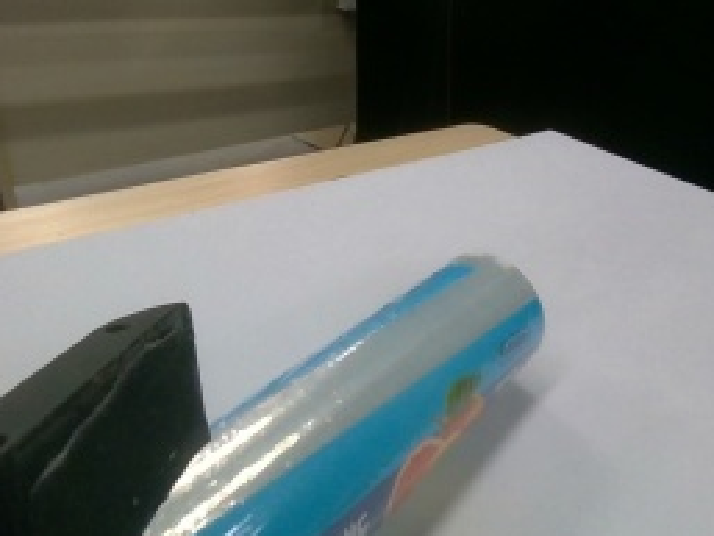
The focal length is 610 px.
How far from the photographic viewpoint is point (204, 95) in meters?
1.583

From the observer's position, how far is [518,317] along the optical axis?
244 millimetres

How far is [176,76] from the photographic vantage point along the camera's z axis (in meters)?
1.517

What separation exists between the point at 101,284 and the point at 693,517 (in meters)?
0.298

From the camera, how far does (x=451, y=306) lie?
0.758 ft

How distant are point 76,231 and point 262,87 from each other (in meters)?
1.349

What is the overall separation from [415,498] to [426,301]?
2.90 inches

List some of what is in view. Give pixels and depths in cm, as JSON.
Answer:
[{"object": "roll", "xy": [359, 437], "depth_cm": 17.7}]

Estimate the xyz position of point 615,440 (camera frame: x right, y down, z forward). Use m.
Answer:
(0.112, 0.075, 0.247)

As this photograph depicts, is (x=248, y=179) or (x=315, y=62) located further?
(x=315, y=62)

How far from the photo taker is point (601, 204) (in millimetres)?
468

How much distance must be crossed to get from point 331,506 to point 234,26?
1.574 metres

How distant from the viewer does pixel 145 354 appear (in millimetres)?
70

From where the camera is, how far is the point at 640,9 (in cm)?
87.3

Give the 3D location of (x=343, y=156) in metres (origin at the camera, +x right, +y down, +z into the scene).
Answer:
(-0.011, -0.104, 0.574)

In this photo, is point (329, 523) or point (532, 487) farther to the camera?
point (532, 487)

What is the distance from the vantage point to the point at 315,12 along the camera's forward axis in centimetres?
169.6

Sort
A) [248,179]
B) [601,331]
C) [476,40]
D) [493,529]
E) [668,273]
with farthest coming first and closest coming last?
[476,40]
[248,179]
[668,273]
[601,331]
[493,529]
